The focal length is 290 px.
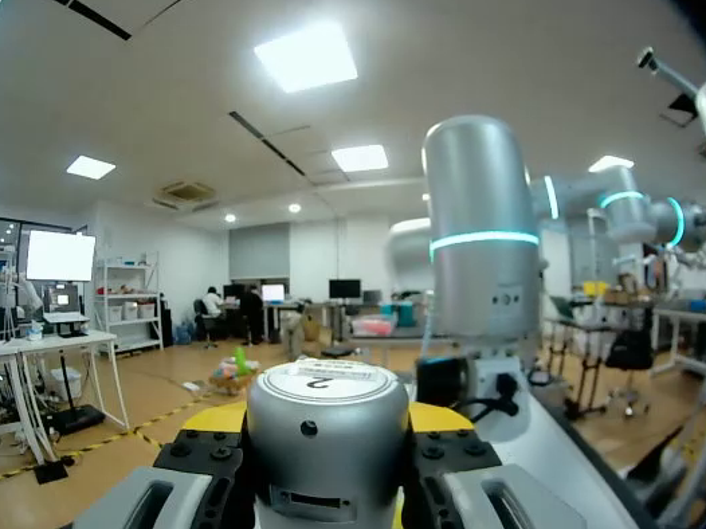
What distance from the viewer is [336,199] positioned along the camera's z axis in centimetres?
467.5

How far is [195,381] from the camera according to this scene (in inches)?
104.65

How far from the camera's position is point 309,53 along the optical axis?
150.0cm

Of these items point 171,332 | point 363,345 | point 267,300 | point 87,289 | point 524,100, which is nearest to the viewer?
point 363,345

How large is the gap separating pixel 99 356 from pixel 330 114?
4559mm

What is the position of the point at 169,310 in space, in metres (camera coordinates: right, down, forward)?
(-3.400, 0.825, 4.460)

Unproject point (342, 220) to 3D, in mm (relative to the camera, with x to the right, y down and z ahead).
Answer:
(-193, -864, 5590)

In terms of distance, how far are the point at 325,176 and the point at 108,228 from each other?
145.70 inches

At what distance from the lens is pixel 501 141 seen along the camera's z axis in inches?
7.90

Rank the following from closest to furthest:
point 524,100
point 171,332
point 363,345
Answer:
point 363,345 → point 524,100 → point 171,332

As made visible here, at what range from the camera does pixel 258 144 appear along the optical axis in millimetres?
2837

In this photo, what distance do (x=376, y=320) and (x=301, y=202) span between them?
3.35m

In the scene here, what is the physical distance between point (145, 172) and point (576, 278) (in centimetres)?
737.6

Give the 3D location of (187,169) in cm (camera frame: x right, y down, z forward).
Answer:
(-211.8, -127.2, 310.1)

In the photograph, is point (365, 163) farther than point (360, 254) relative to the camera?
No

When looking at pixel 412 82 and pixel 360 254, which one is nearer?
pixel 412 82

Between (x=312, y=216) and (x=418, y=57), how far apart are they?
4161 millimetres

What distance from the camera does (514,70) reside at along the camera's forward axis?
5.244 feet

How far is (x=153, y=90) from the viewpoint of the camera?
5.116 ft

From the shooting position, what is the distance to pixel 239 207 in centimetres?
462.0

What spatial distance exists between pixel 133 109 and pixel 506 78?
3178mm

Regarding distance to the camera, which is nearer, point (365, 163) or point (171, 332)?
point (365, 163)

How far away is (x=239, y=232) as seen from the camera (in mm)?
5878
